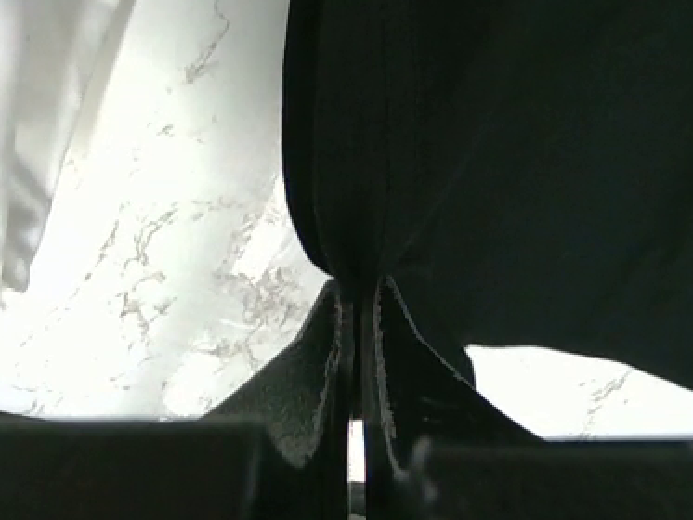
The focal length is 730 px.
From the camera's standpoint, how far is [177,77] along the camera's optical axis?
208mm

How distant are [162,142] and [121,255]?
4.2 cm

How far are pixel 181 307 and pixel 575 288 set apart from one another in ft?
0.473

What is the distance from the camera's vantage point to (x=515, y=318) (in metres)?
0.280

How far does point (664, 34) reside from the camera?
0.763 feet

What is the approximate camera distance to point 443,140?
0.231 meters

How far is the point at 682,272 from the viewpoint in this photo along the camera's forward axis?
27.7 centimetres

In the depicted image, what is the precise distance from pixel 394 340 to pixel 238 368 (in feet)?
0.544

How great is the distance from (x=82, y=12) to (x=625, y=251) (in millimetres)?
202

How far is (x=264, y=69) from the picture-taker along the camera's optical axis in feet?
0.695

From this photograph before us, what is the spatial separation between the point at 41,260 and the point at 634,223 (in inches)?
8.02

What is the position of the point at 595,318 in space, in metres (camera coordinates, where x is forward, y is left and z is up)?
(0.286, -0.098, -0.023)

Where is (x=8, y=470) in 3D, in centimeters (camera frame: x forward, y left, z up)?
(3.6, 1.6, -1.0)

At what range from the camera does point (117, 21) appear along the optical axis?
0.196 metres

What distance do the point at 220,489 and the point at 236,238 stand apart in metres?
0.209

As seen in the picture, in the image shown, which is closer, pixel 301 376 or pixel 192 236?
pixel 301 376

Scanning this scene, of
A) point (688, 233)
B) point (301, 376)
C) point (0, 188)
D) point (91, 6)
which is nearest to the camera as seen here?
point (301, 376)

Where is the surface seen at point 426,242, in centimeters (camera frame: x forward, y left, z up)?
(24.9, -2.7, 0.6)

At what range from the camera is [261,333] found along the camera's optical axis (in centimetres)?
26.5

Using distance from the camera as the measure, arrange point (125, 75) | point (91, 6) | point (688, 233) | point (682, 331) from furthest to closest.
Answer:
1. point (682, 331)
2. point (688, 233)
3. point (125, 75)
4. point (91, 6)

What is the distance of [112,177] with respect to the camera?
22.1 cm

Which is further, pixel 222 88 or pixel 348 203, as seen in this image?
pixel 222 88
